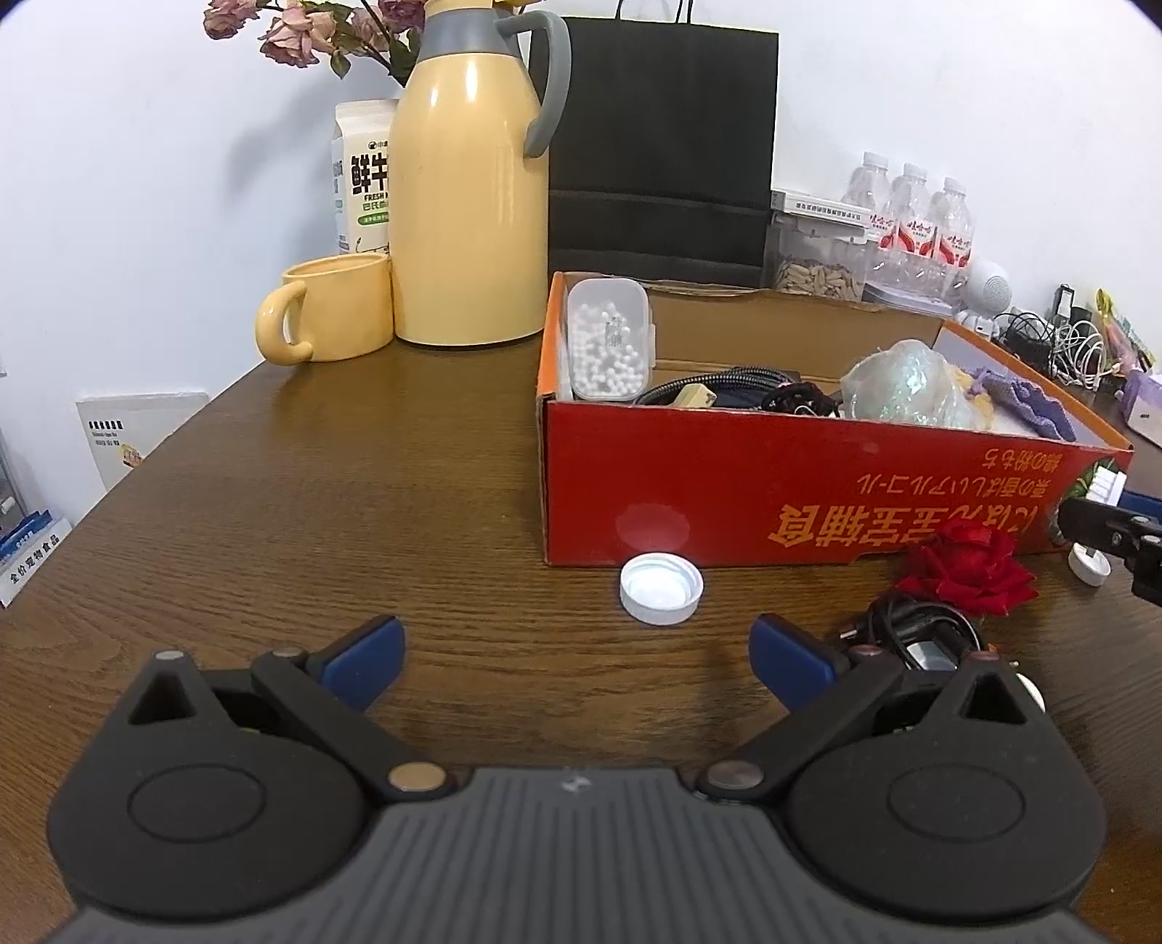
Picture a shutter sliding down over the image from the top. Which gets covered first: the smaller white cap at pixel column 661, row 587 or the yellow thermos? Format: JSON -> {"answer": "the yellow thermos"}
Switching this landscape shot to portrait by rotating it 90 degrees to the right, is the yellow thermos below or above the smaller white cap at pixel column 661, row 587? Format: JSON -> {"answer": "above"}
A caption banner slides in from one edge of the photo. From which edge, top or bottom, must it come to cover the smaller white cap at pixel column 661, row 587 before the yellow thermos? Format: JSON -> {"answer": "bottom"}
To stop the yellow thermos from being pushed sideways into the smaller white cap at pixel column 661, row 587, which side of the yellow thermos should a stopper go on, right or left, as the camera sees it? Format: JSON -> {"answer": "right"}
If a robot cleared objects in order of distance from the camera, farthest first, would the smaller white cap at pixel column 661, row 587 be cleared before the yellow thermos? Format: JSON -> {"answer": "no"}
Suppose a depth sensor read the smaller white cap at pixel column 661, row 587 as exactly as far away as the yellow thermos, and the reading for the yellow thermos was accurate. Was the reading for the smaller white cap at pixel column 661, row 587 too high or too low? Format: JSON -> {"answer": "too high"}
